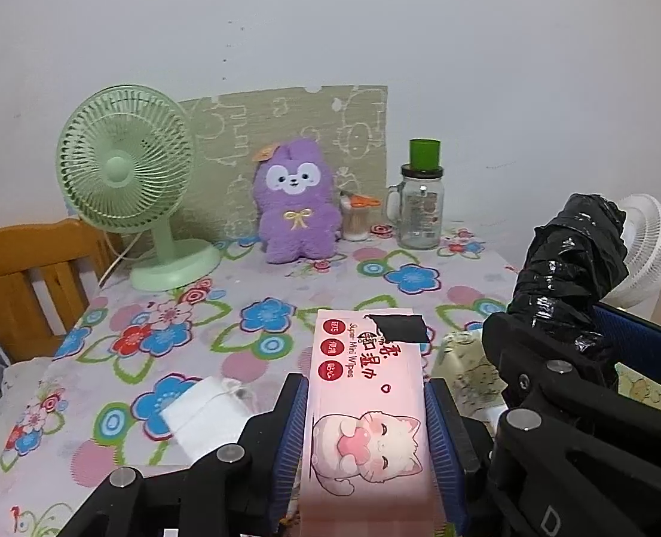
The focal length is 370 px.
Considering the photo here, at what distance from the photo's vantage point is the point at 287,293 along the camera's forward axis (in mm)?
523

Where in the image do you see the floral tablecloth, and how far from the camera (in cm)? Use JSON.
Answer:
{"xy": [264, 326], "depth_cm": 45.2}

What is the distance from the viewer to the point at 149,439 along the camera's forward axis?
292 millimetres

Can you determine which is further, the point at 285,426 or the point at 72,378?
the point at 72,378

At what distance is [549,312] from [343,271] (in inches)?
18.38

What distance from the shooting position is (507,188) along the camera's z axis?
749 millimetres

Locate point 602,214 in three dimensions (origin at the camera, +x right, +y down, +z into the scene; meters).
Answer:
(0.109, -0.024, 0.119)

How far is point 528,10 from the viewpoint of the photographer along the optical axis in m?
0.564

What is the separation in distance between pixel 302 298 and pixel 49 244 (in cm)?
59.6

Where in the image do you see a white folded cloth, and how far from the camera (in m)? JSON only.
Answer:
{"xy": [204, 414], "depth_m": 0.294}

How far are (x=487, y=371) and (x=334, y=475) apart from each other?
0.159 m

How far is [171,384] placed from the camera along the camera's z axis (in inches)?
14.31

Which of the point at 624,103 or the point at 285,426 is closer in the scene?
the point at 285,426

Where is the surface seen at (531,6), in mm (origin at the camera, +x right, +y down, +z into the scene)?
(413, -582, 558)

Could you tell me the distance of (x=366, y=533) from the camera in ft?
0.279

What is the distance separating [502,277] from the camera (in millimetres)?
528

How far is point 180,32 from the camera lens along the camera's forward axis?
53.7cm

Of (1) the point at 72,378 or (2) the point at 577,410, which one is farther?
(1) the point at 72,378

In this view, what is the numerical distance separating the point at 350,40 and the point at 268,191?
1.058 feet
